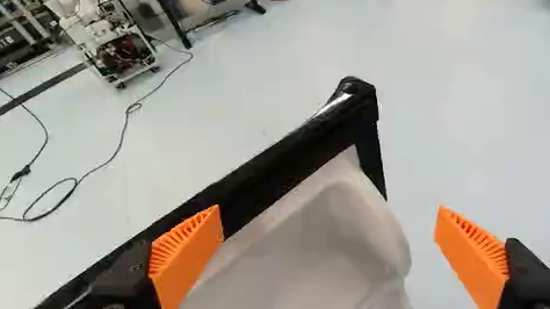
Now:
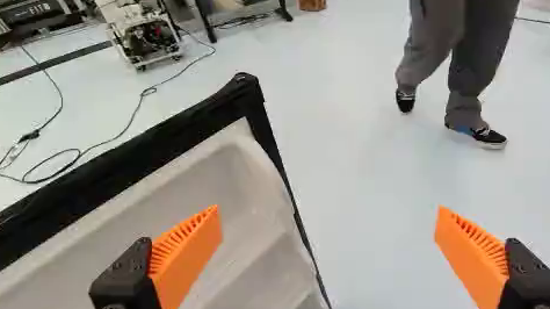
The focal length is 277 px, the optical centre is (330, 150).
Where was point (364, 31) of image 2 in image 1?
[341, 12]
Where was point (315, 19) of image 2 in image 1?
[288, 7]
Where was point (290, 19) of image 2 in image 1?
[263, 11]
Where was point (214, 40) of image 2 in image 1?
[189, 45]
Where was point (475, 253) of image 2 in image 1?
on the gripper
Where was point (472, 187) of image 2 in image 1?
[478, 147]
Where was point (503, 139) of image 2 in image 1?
hidden
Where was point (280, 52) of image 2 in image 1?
[259, 47]
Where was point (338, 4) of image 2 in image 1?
out of view
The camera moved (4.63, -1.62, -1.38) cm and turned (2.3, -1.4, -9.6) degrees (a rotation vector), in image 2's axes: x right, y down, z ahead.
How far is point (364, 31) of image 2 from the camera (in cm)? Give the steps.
Same point in image 1: (341, 12)
Lens distortion: small
Without the rotation = (341, 12) rotated by (-2.3, 1.4, 9.6) degrees = (369, 30)
Parallax in x = 369 − 364 = 5 px, too small to triangulate
Depth by eye ≈ 259.4 cm
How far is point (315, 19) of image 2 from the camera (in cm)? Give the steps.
Same point in image 1: (288, 7)
Lens distortion: small
Without the rotation = (288, 7) rotated by (-2.3, 1.4, 9.6) degrees = (319, 17)
Parallax in x = 319 − 315 = 4 px, too small to triangulate
Depth by eye ≈ 304.3 cm
